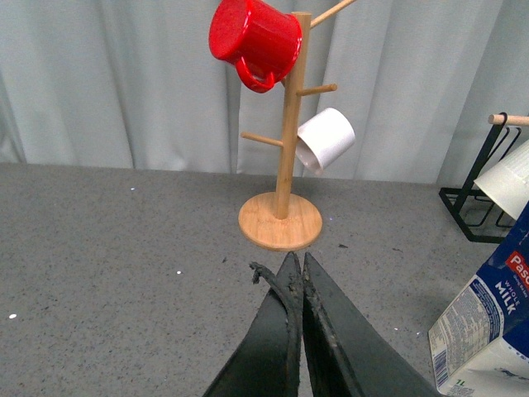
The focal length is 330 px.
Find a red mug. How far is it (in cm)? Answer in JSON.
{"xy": [252, 36], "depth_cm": 30.3}
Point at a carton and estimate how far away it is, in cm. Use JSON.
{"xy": [488, 331], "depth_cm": 28.0}
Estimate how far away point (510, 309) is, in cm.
26.8
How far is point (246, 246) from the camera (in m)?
0.48
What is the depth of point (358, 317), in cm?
7.2
